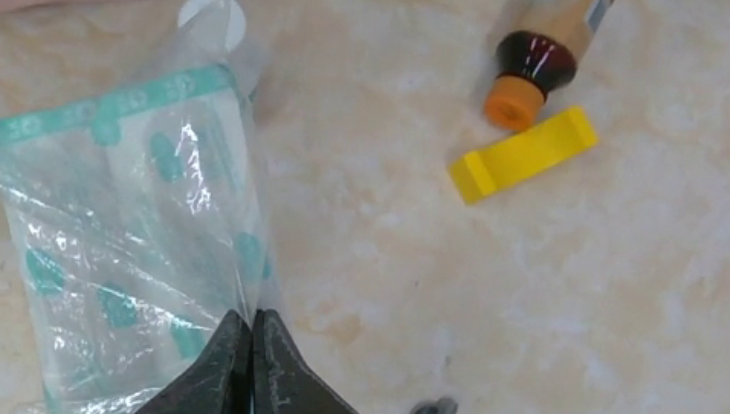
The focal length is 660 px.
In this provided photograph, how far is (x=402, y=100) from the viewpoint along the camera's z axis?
0.391 m

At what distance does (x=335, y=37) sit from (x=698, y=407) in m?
0.290

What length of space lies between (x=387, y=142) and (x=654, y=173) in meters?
0.161

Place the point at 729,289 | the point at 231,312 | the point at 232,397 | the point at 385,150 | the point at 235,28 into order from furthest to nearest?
the point at 729,289
the point at 385,150
the point at 235,28
the point at 231,312
the point at 232,397

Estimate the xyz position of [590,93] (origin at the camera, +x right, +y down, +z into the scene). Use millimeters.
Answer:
(132, -67, 418)

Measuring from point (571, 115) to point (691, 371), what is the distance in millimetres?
158

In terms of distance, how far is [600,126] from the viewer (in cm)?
41.4

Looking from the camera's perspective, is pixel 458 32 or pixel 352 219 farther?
pixel 458 32

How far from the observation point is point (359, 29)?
39.5cm

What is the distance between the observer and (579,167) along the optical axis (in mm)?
405

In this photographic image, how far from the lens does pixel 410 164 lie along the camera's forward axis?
383 mm

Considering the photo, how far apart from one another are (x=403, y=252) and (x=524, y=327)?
7.8 centimetres

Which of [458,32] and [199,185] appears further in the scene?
[458,32]

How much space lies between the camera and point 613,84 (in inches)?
16.64

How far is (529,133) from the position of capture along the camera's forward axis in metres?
0.388

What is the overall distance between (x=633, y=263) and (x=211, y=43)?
0.884 ft

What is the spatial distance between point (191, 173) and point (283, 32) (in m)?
0.252

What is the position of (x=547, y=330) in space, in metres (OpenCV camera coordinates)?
(0.099, 0.068, 0.378)

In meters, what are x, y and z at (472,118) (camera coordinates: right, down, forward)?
(0.061, -0.051, 0.397)

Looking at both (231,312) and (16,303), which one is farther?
(16,303)

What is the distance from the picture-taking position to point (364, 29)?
1.297ft

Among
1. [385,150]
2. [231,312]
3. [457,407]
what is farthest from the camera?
[385,150]

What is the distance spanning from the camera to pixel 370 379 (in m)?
0.351
